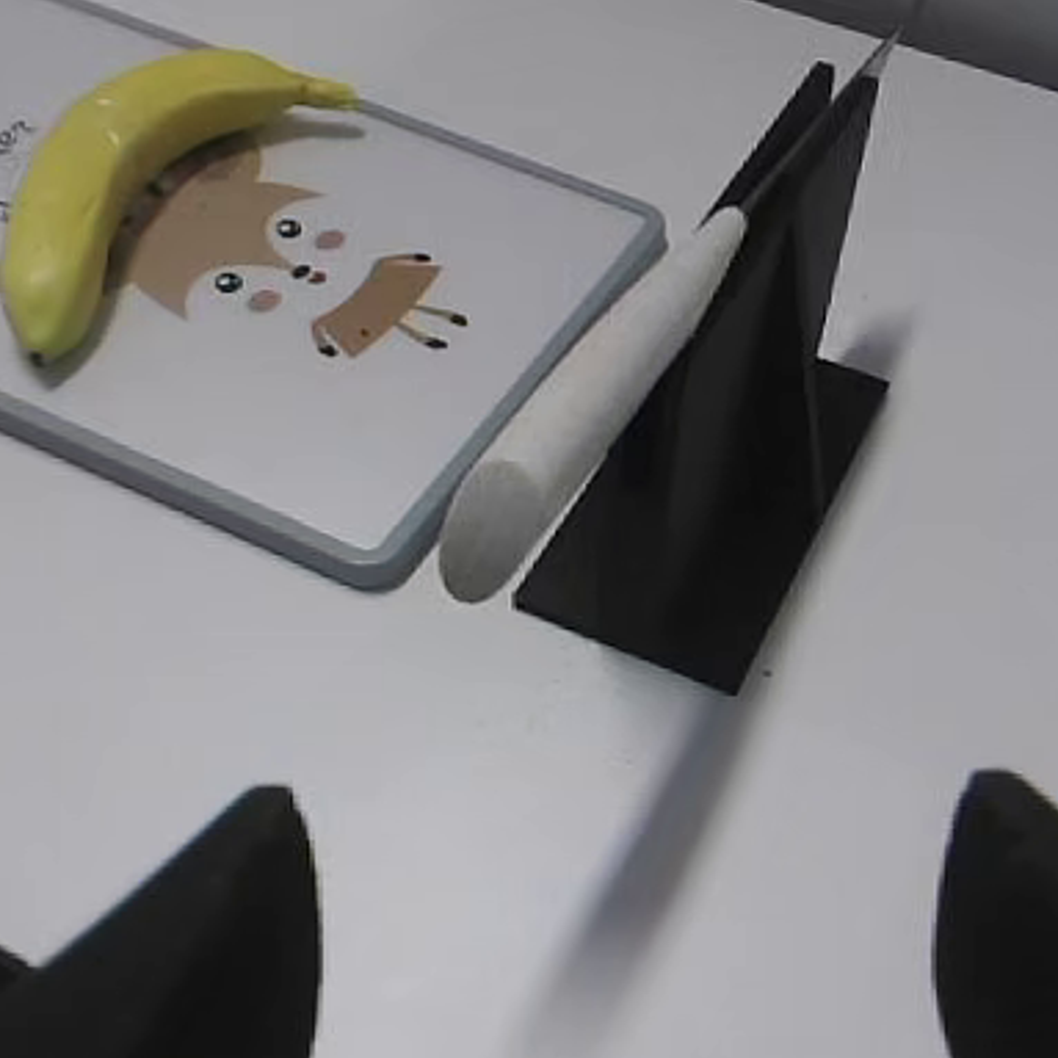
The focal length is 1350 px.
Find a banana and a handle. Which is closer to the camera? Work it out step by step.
Banana: pixel (139, 120), depth ≈ 52.2 cm
Handle: pixel (556, 437), depth ≈ 27.7 cm
Depths: 27.7 < 52.2
Closer to the camera: handle
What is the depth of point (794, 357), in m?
0.419
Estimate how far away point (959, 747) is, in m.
0.415
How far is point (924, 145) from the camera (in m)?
0.605
